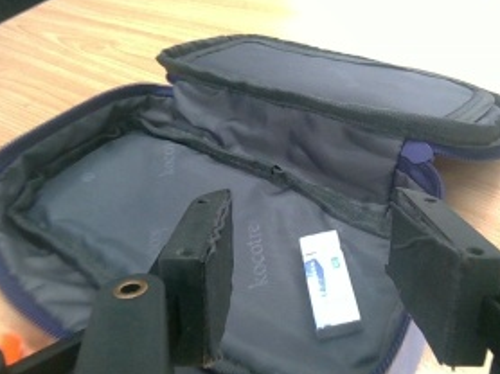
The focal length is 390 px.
(1) Left or right: in which direction does the small white eraser at (330, 284) need to move to be horizontally centred, with the camera kept still?
Solution: left
(2) Does the small white eraser at (330, 284) measure over 30 millimeters across?
Solution: no
(3) To put the unzipped grey fabric pencil case at (125, 205) where the small white eraser at (330, 284) is, should it go right or left in the photo?
Solution: right
(4) Does the unzipped grey fabric pencil case at (125, 205) need to move down or up in the image so that it reaches the small white eraser at (330, 284)?
Solution: down
